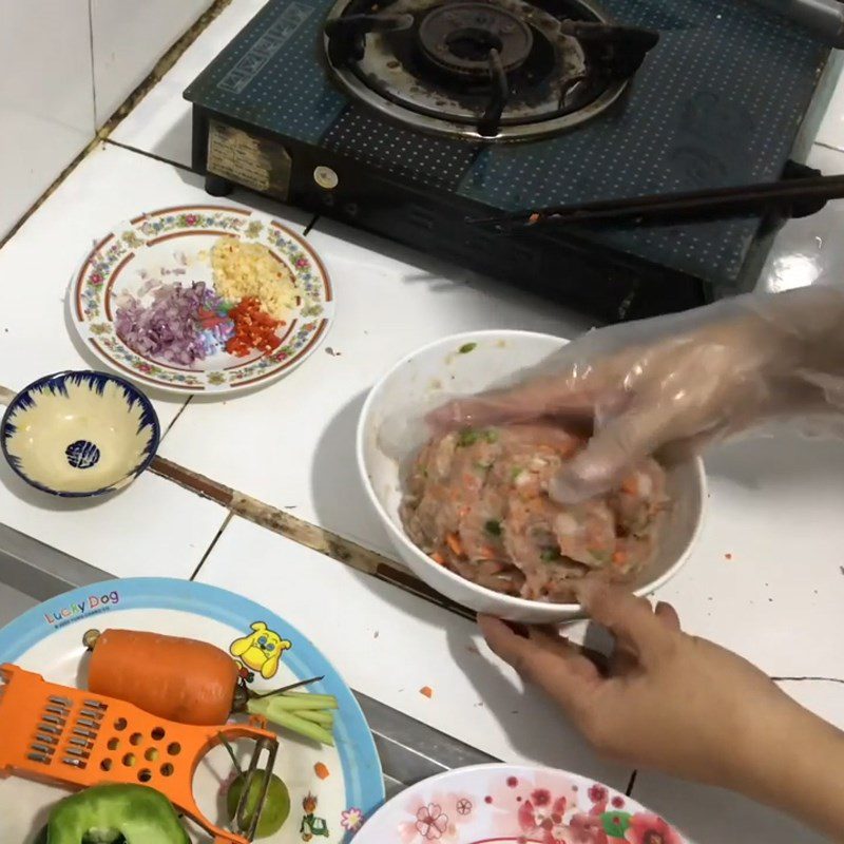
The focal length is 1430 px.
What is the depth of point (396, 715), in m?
0.798
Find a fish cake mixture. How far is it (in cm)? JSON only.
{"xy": [519, 513], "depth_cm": 78.9}
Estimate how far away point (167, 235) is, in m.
0.961
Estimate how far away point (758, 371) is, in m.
0.816
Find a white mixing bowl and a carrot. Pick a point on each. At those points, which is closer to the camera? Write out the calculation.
White mixing bowl: pixel (471, 378), depth ≈ 89.4 cm
Carrot: pixel (165, 675), depth ≈ 75.5 cm
Comparison: 75.5 < 89.4
Closer: carrot
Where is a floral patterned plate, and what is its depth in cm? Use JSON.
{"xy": [187, 265], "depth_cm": 96.1}
